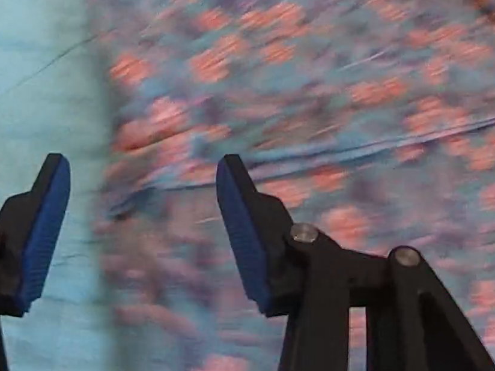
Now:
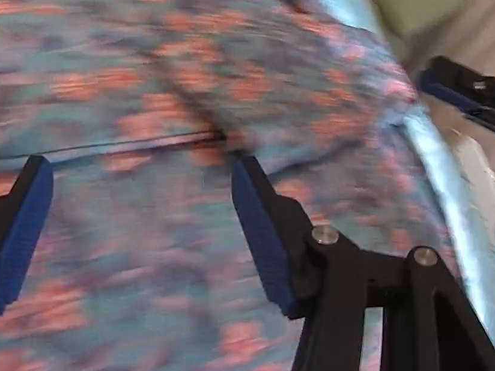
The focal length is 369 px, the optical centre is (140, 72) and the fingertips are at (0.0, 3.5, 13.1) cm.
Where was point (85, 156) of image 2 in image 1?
[385, 150]
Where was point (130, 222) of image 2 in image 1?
[418, 200]
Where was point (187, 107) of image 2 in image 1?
[446, 106]
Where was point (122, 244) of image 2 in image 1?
[415, 217]
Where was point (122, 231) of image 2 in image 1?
[415, 207]
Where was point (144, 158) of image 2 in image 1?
[422, 150]
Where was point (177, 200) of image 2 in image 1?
[446, 182]
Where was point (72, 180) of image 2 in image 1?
[379, 169]
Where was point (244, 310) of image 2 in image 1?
[486, 270]
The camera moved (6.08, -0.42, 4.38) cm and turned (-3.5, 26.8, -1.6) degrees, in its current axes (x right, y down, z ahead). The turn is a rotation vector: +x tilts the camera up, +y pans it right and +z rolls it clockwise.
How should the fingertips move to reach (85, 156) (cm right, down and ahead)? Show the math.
In image 1: (385, 150)
Lens distortion: too large to triangulate
Depth ≈ 14.4 cm
Right of the camera = (x - centre x) · depth / focal length = (85 - 140) · 14.4 / 369 = -2.1 cm
Down from the camera = (y - centre y) · depth / focal length = (156 - 72) · 14.4 / 369 = 3.3 cm
From the fingertips = (right, down, depth) - fingertips = (-2.1, 3.3, 14.4) - (0.0, 3.5, 13.1) = (-2.1, -0.2, 1.3) cm
Is that point where the fingertips would close? maybe
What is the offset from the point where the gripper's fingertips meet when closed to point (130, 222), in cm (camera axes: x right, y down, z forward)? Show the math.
In image 1: (418, 200)
Lens distortion: too large to triangulate
Depth ≈ 13.3 cm
Right of the camera ≈ -0.4 cm
Down from the camera ≈ 5.8 cm
From the fingertips = (right, down, depth) - fingertips = (-0.4, 5.8, 13.3) - (0.0, 3.5, 13.1) = (-0.4, 2.3, 0.2) cm
Is that point where the fingertips would close? no
